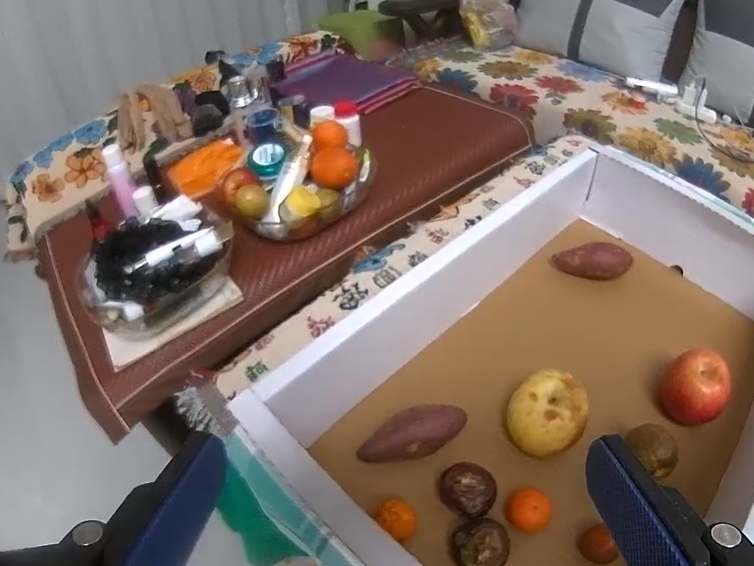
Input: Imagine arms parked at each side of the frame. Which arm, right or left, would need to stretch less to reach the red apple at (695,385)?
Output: Right.
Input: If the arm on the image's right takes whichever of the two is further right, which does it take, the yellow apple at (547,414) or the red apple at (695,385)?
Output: The red apple.
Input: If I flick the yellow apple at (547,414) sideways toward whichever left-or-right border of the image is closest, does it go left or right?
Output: Right.
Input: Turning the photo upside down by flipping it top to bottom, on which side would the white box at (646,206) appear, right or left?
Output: Right.
